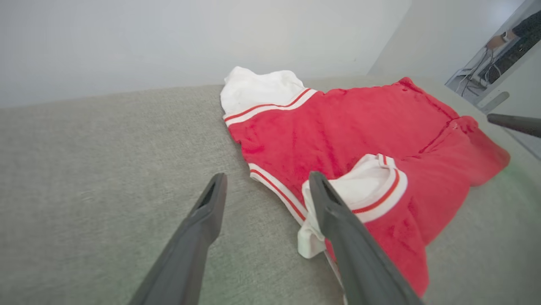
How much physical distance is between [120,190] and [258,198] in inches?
5.08

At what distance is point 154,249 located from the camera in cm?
16.4

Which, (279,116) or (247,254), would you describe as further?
(279,116)

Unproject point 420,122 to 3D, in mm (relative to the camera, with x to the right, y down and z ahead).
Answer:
(258, -36, 354)

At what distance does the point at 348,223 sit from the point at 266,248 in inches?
4.94

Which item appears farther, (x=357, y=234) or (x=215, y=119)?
(x=215, y=119)

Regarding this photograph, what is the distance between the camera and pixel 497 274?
0.199m

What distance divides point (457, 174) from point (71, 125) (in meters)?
0.480

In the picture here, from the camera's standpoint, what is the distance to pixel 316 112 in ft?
1.034

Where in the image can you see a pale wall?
(169, 37)

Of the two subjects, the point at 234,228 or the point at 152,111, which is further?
the point at 152,111

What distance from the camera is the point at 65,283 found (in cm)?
14.0

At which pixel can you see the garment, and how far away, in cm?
[347,126], 30.7 cm

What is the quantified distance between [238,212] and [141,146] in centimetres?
13.2

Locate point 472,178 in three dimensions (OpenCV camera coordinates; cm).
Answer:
(27.2, 4.9, 27.0)

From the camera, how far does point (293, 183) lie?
8.55 inches

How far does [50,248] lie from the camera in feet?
0.499

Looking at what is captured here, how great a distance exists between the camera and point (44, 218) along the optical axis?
0.166 m

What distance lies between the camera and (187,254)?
6.3 centimetres
